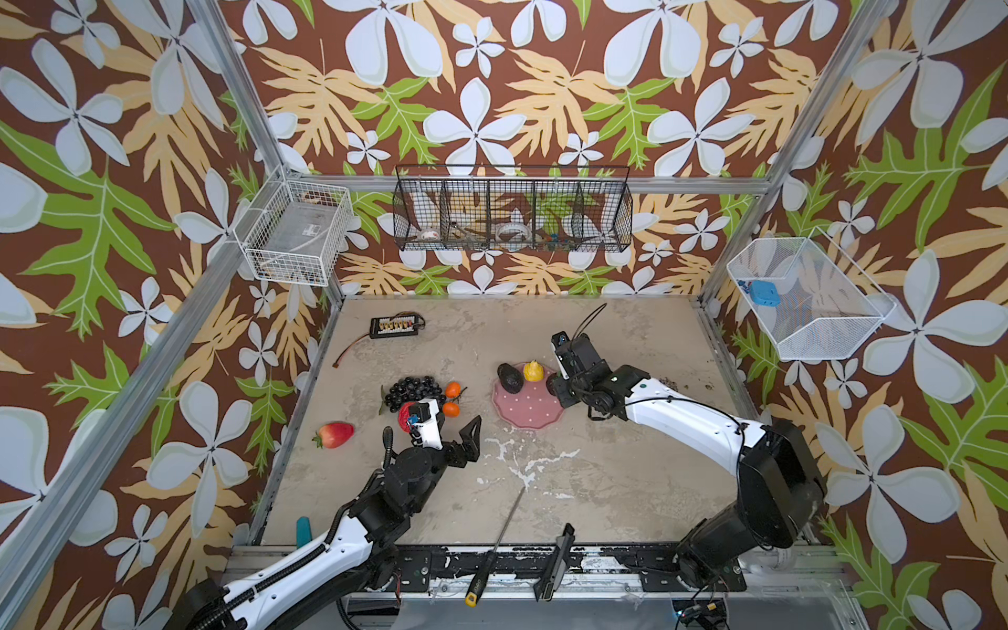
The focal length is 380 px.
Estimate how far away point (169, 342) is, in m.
0.594
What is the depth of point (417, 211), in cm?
100.0
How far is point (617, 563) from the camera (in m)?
0.769
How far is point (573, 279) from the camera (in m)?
1.215
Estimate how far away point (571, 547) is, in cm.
78.2
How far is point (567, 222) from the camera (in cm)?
100.6
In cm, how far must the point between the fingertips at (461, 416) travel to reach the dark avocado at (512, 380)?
20.5
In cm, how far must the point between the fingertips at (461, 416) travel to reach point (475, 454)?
10.2
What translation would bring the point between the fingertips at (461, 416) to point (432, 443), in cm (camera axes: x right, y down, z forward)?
-4.2, 3.0, -9.9
